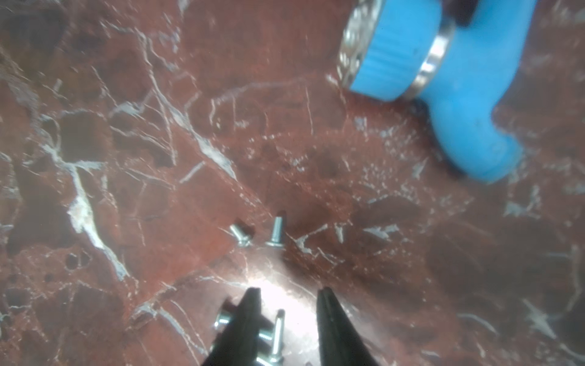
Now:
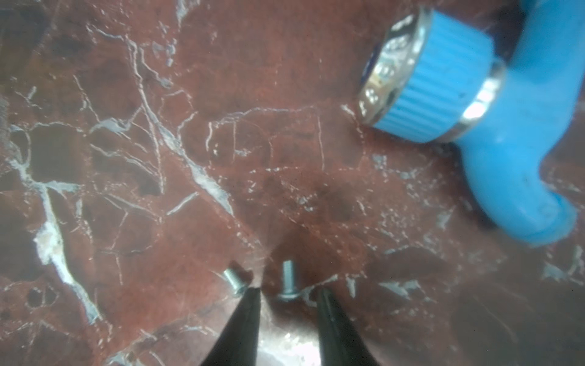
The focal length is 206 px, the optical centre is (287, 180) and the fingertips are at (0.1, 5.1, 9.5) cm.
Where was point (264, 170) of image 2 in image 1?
[260, 138]
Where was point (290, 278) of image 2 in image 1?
[279, 228]
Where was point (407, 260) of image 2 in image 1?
[387, 207]
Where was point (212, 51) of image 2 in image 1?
[211, 36]
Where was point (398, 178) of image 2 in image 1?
[378, 137]
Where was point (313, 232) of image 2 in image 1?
[305, 189]
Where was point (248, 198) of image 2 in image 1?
[248, 164]
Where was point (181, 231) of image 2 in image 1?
[192, 196]
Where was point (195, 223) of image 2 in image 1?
[204, 188]
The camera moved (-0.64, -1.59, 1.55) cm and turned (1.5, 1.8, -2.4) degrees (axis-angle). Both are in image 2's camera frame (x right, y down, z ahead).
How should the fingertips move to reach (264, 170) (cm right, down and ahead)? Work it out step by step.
In image 1: (260, 138)
Lens distortion: small, but non-square pixels can throw off triangulation
Estimated depth ≈ 10.7 cm
Right of the camera = (x - centre x) × depth / focal length = (264 - 287) × 10.7 / 206 = -1.2 cm
Down from the camera = (y - centre y) × depth / focal length = (170 - 180) × 10.7 / 206 = -0.5 cm
Offset = (right, down, depth) - fingertips = (-1.2, -0.5, 10.7) - (0.1, 5.1, 9.5) = (-1.3, -5.6, 1.2) cm
Between the fingers? no
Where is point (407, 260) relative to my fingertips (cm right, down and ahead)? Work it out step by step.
In image 1: (387, 207)
Lens distortion: small
Corrected for the turn = (387, 207) rotated by (-1.5, -1.8, 2.4) degrees = (378, 216)
Parallax in y = 216 - 260 = -44 px
Pixels from centre = 216 - 180 = 36 px
Depth = (focal length × move down - pixels from centre × move ahead) / parallax = (206 × (-1.59) - 36 × 1.55) / (-44) = (-327.54 - 55.8) / (-44) = -383.34 / (-44) = 8.7 cm
Right of the camera ≈ 5.1 cm
Down from the camera ≈ 3.2 cm
Offset = (right, down, depth) - fingertips = (5.1, 3.2, 8.7) - (0.1, 5.1, 9.5) = (5.0, -1.9, -0.8) cm
Between the fingers? no
